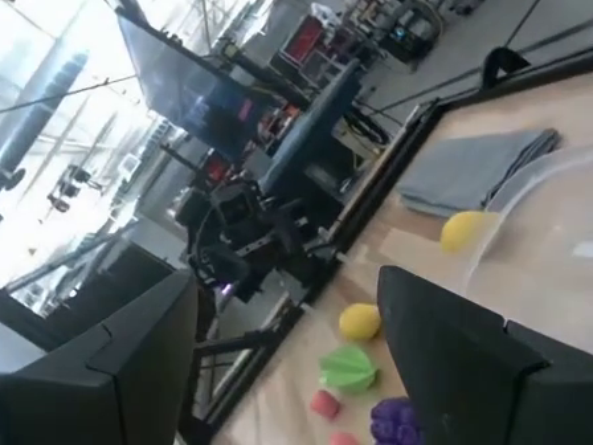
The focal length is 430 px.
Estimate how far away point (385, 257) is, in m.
0.606
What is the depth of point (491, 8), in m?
3.739
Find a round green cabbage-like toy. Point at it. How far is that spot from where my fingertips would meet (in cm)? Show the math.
Where the fingertips would meet: at (289, 282), depth ≈ 10.9 cm
Round green cabbage-like toy: at (347, 370), depth ≈ 45.2 cm
Ahead = object depth − fingertip depth = 45.2 − 10.9 = 34.3 cm
Right of the fingertips ≈ 9.4 cm
Down from the fingertips ≈ 15.1 cm
Straight-line distance = √(ahead² + right² + down²) = √(34.3² + 9.4² + 15.1²) = 38.6 cm
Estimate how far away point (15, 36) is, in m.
3.671
